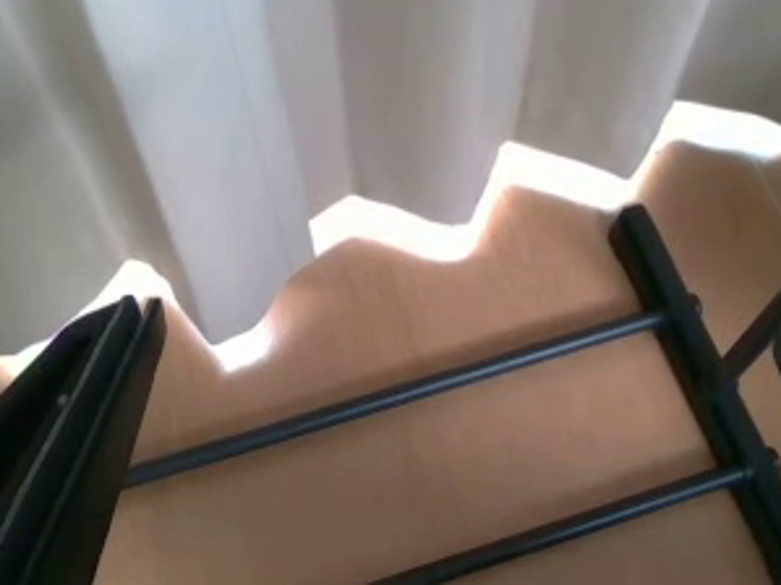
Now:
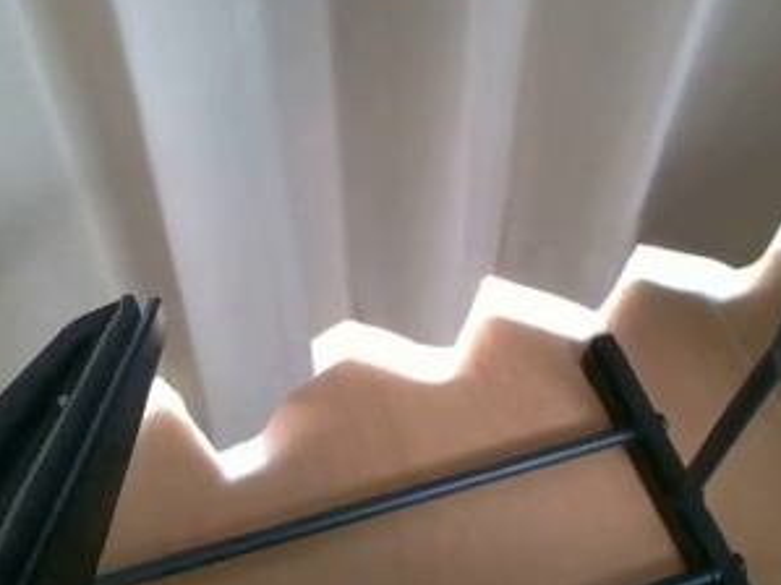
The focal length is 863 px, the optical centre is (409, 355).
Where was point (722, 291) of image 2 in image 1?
[767, 149]
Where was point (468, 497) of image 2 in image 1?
[483, 388]
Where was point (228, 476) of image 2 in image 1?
[226, 368]
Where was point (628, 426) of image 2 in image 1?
[658, 309]
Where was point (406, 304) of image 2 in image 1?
[415, 180]
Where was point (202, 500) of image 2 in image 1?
[200, 394]
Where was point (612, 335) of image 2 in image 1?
[643, 205]
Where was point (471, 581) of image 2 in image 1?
[486, 478]
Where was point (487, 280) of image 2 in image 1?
[505, 147]
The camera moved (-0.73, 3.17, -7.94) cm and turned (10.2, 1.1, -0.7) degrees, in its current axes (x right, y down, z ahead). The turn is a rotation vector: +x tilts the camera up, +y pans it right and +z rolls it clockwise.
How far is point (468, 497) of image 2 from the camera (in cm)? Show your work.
In image 1: (483, 388)
Lens distortion: small
With the camera's turn undone = (483, 388) rotated by (-10.2, -1.1, 0.7) degrees = (466, 545)
Parallax in y = 545 - 497 = 48 px
Pixels from centre = 545 - 355 = 190 px
Depth = (focal length * move down - pixels from centre * move ahead) / parallax = (863 * 3.17 - 190 * (-7.94)) / 48 = (2735.71 - (-1508.6)) / 48 = 4244.31 / 48 = 88.4 cm
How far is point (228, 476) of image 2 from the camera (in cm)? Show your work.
In image 1: (226, 368)
Lens distortion: small
With the camera's turn undone = (226, 368) rotated by (-10.2, -1.1, 0.7) degrees = (204, 522)
Parallax in y = 522 - 476 = 46 px
Pixels from centre = 522 - 355 = 167 px
Depth = (focal length * move down - pixels from centre * move ahead) / parallax = (863 * 3.17 - 167 * (-7.94)) / 46 = (2735.71 - (-1325.98)) / 46 = 4061.69 / 46 = 88.3 cm
